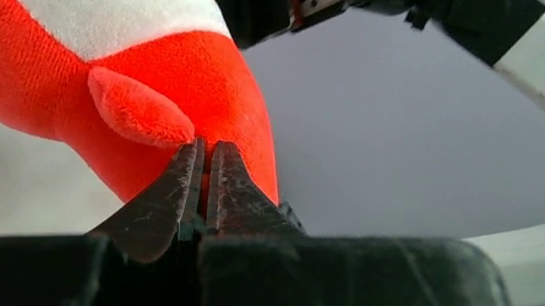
Prompt: How wide must the gripper open to fit around the small fin at 137,111, in centimetres?
Response: 1.7cm

Prompt: How long is the small fin at 137,111 physically?
[A] 14.9cm
[B] 7.2cm
[C] 3.5cm
Response: [C] 3.5cm

